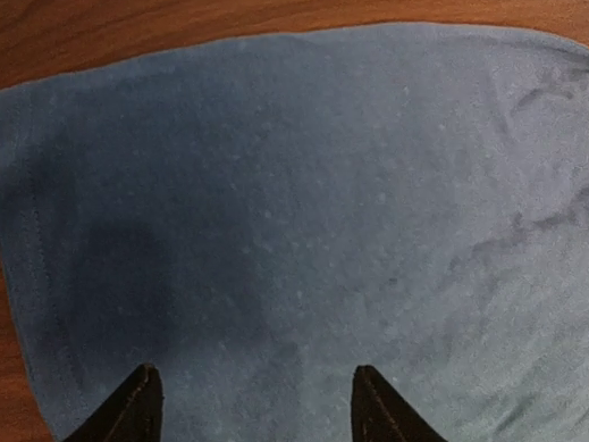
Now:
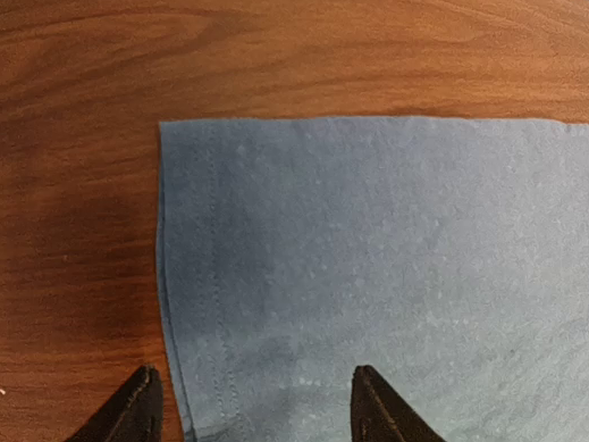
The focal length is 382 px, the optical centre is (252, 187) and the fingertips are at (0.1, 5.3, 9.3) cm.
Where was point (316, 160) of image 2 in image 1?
[119, 97]
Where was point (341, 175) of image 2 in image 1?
[144, 106]
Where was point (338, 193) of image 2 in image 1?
[142, 123]
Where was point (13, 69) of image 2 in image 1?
out of view
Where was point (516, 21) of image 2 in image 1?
out of view
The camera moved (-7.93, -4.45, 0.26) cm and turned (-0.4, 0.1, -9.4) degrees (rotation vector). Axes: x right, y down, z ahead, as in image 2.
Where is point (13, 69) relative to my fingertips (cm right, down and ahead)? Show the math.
Same point in image 1: out of view, so can't triangulate
Depth by eye ≈ 14.1 cm
Right of the camera ≈ -10.6 cm
Down from the camera ≈ -5.2 cm
Offset = (right, down, depth) - fingertips = (-10.6, -5.2, 14.1) - (0.1, 5.3, 9.3) = (-10.7, -10.5, 4.8) cm
Between the fingers? no
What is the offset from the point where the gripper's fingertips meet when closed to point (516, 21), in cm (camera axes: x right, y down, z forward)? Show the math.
Same point in image 1: out of view, so can't triangulate
Depth by eye ≈ 18.9 cm
Right of the camera ≈ 17.0 cm
Down from the camera ≈ -10.7 cm
Offset = (right, down, depth) - fingertips = (17.0, -10.7, 18.9) - (0.1, 5.3, 9.3) = (16.9, -16.0, 9.6) cm
Between the fingers? no
